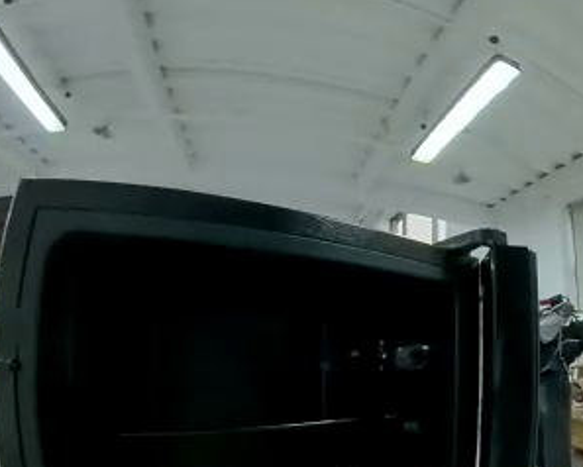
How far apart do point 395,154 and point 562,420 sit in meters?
2.831

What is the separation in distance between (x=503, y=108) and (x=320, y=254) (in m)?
2.755

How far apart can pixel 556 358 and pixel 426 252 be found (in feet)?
5.571

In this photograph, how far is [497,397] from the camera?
6.84 inches

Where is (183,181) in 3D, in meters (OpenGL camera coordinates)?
(-1.258, 0.633, -3.718)

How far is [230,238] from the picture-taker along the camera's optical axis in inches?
7.89

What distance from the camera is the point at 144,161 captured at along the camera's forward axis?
131.65 inches

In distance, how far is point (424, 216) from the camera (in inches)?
138.68

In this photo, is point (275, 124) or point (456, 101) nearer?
point (456, 101)

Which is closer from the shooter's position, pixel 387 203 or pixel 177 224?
pixel 177 224

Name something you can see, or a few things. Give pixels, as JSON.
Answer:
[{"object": "fridge", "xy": [244, 387]}]

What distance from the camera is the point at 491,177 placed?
3029 millimetres

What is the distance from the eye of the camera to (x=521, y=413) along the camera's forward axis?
16.0 cm

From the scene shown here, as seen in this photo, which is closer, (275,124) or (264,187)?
(275,124)

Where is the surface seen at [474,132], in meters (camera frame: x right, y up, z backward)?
(1.571, 1.041, -2.475)

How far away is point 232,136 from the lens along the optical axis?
10.189ft

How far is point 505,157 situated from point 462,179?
619 mm

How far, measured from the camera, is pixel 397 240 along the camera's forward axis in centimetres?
23.2
